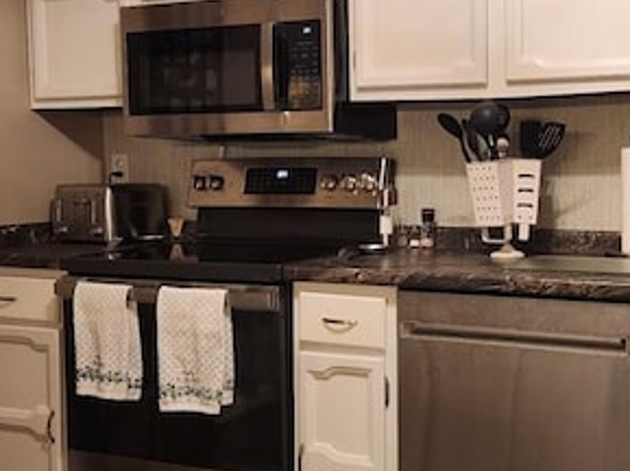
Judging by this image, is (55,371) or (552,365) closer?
(552,365)

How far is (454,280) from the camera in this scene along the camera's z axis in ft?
6.90

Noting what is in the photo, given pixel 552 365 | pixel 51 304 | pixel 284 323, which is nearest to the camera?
pixel 552 365

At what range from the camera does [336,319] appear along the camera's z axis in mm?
2304

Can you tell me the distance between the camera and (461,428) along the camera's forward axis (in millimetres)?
2142

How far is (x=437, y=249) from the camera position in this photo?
271cm

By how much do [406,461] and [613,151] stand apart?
1065 millimetres

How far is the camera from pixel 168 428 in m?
2.58

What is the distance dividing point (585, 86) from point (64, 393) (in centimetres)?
180

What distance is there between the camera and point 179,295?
2454 mm

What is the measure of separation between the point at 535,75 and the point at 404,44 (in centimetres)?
41

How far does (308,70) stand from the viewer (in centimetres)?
257

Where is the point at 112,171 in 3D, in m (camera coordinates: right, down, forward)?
(-0.75, -0.25, 3.48)

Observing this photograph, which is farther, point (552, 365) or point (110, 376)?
point (110, 376)

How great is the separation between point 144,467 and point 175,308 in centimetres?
51

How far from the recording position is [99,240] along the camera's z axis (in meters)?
3.12

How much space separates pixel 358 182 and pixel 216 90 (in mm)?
522

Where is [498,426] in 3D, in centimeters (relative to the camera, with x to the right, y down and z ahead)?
(44, 46, 208)

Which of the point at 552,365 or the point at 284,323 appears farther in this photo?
the point at 284,323

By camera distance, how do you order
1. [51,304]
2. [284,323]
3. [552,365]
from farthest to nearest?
[51,304] → [284,323] → [552,365]

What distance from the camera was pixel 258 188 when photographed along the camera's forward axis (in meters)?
3.02

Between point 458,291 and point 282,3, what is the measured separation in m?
1.05

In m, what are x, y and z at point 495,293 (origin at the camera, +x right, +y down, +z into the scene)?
(0.43, 0.14, 2.05)
